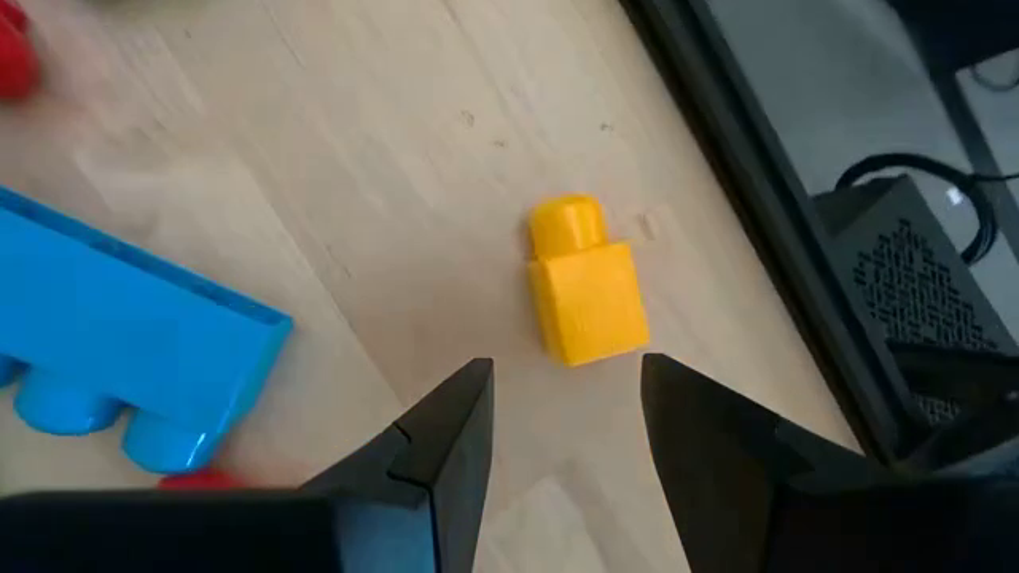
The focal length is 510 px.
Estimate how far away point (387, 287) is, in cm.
19.6
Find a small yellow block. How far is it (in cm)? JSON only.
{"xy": [586, 295], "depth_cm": 17.9}
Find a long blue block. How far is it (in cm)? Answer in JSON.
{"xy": [110, 344], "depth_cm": 15.0}
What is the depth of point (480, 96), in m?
0.202
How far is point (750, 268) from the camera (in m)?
0.226
